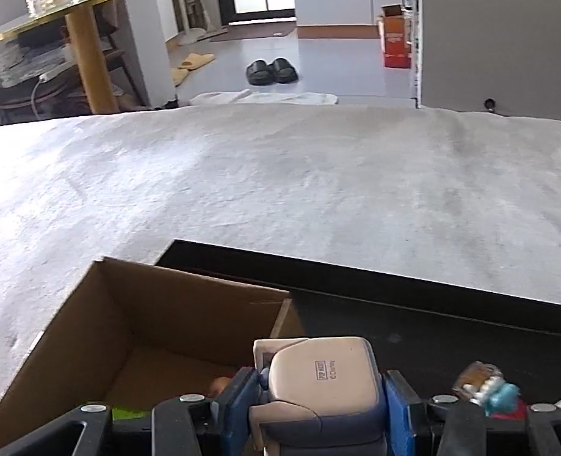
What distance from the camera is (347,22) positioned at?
104.35 inches

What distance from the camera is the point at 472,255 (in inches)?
16.57

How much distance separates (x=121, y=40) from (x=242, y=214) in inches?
59.34

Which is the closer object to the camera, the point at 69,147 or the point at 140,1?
the point at 69,147

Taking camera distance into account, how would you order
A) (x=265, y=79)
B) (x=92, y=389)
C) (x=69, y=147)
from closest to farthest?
(x=92, y=389), (x=69, y=147), (x=265, y=79)

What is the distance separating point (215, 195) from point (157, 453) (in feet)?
1.67

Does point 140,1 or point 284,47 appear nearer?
point 140,1

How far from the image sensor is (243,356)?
324 mm

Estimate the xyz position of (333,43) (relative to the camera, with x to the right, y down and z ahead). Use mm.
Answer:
(307, -1143, 2625)

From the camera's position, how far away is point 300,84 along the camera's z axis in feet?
6.94

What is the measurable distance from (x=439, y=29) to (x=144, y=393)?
1514 mm

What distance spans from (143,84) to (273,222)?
5.189 feet

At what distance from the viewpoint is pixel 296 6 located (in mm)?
2693

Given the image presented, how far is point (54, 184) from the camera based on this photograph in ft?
2.20

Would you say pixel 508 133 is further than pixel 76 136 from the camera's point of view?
No

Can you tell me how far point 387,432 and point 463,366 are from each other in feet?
0.77

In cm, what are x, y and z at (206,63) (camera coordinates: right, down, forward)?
(-45.8, -98.9, 259.3)

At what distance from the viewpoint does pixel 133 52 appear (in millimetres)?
1741

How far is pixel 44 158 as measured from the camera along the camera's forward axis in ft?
2.51

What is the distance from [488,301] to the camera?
1.086 feet

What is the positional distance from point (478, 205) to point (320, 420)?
434mm

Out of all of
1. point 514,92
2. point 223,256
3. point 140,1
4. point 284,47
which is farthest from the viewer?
point 284,47

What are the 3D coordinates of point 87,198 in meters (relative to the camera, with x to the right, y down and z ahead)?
(-0.279, -0.046, 0.614)
